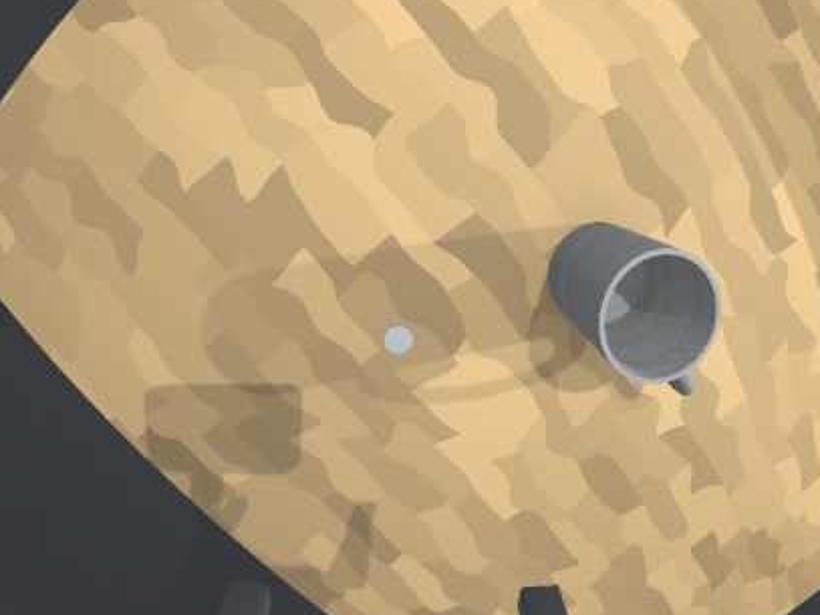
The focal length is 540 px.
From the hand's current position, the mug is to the right.
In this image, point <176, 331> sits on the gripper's left.
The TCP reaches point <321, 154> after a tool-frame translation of 1.8 inches to the left, 4.1 inches up and 9.5 inches forward.
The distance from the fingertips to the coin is 9.5 inches.
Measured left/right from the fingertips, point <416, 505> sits 0.6 inches to the right.
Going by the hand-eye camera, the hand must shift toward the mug up.
